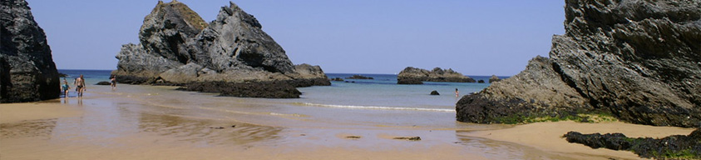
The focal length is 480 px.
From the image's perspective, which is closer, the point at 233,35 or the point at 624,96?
the point at 624,96

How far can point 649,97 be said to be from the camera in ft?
37.7

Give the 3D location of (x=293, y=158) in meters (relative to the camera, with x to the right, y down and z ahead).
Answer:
(-0.88, 1.22, 7.50)

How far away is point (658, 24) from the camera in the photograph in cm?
1113

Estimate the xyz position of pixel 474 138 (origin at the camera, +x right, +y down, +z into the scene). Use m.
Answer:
(2.66, 1.26, 10.32)

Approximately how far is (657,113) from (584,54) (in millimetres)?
2383

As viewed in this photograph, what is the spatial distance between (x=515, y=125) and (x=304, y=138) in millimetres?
6261

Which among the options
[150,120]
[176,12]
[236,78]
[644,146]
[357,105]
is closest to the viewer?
[644,146]

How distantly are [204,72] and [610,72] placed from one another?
42.5 metres

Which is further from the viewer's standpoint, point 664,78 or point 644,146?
point 664,78

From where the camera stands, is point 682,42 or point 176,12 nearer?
point 682,42

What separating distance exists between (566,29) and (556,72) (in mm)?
1302

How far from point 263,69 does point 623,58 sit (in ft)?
143

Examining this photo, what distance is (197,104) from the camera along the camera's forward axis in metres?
21.2

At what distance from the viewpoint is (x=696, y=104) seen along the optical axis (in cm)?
1096

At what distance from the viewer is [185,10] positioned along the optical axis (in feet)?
239

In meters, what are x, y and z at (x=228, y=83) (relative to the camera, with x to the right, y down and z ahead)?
(-9.84, 0.30, 38.72)

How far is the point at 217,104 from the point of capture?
70.6 feet

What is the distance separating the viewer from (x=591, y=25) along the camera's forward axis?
42.9 ft

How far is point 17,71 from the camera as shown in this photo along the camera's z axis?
18.4 meters

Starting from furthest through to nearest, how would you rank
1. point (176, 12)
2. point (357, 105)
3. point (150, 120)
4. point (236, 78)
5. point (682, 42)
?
point (176, 12) → point (236, 78) → point (357, 105) → point (150, 120) → point (682, 42)

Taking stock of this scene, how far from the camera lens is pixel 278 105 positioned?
22.0 metres

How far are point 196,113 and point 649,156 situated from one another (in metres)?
12.8
